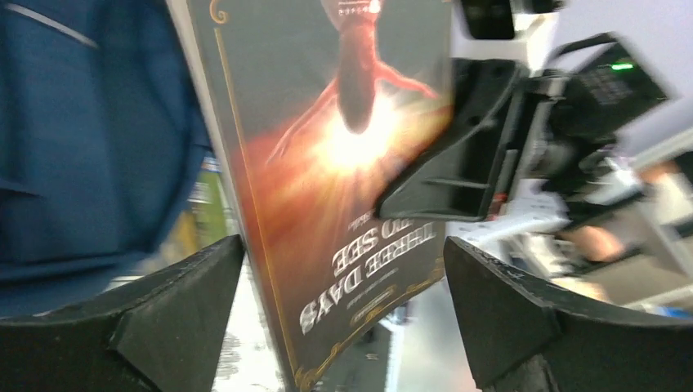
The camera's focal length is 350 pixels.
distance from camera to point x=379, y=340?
53.1 cm

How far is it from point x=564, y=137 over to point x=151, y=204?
36.2 cm

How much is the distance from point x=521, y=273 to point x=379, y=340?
47.2 cm

